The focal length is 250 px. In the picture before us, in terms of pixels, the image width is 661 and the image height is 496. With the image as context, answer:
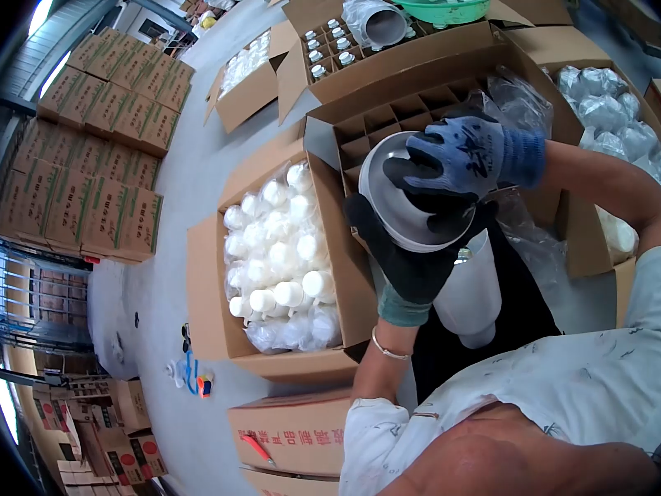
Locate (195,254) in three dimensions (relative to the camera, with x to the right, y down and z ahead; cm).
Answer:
(-64.5, 3.3, 109.0)

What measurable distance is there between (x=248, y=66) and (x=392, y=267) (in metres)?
1.88

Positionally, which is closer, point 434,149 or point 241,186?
point 434,149

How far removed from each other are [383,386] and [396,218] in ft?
0.78

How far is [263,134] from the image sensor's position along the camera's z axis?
148.2cm

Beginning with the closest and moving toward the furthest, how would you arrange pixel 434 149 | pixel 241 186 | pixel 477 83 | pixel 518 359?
pixel 434 149 < pixel 518 359 < pixel 477 83 < pixel 241 186

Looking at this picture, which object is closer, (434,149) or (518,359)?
(434,149)

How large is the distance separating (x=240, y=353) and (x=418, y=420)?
857mm

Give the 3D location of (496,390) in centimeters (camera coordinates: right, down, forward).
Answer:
(21.3, 18.6, 23.8)

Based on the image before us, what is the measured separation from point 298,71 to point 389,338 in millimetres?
956

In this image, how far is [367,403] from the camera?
1.020 ft

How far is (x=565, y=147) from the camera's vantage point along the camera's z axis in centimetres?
14.4

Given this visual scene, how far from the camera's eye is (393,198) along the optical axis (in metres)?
0.23

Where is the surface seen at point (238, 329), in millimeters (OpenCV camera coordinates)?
(-387, 339, 973)

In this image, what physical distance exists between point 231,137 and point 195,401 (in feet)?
6.80

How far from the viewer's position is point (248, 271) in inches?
36.47

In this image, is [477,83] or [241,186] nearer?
[477,83]

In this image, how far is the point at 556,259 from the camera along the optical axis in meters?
0.55

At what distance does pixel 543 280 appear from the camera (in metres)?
0.55

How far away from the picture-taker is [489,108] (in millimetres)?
512

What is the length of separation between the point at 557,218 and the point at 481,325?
24.25 inches

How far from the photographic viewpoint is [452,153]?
7.08 inches

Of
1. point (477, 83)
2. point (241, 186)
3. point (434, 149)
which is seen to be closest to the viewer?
point (434, 149)
